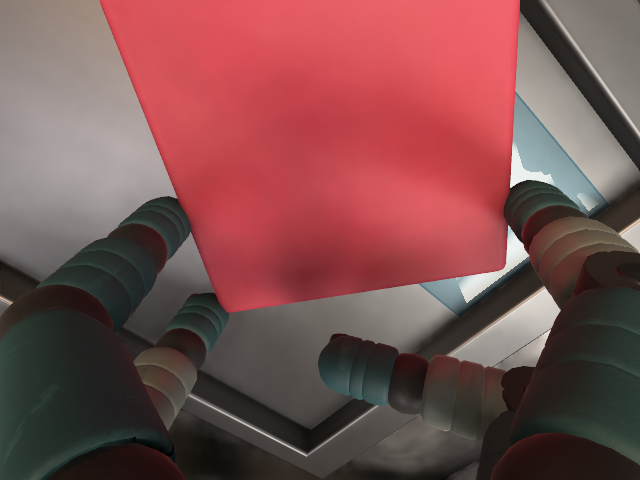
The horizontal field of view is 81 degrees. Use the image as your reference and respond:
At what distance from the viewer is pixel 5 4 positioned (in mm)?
171

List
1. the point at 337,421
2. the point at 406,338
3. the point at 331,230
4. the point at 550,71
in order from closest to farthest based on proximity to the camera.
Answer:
the point at 331,230 < the point at 550,71 < the point at 406,338 < the point at 337,421

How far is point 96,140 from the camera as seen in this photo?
0.20 meters

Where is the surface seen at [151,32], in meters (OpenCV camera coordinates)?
(-0.041, -0.051, 0.092)

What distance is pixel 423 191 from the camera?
0.366ft

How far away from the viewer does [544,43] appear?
18.1 centimetres

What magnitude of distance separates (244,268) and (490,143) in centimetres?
8.4

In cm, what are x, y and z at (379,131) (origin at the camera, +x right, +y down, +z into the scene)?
(1.6, -3.0, 10.3)

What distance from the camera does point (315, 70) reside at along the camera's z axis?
0.10 m

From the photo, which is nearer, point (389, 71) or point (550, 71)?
point (389, 71)

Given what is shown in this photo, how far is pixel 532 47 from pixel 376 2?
0.13m

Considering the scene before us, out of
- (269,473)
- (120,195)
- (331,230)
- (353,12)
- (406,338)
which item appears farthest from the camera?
(269,473)

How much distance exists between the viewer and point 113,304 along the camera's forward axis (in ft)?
0.26

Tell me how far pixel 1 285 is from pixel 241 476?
0.28 metres

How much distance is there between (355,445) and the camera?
0.30 m

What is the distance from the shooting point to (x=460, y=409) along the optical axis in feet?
0.30

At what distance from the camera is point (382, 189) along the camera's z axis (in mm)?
111

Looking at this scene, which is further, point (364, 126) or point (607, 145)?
point (607, 145)

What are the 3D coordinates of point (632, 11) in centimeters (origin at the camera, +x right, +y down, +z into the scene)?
(13.2, -9.6, 15.8)

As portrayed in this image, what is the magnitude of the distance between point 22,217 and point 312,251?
0.20 m

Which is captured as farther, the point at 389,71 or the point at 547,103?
the point at 547,103

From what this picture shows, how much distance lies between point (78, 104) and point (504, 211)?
20.5cm
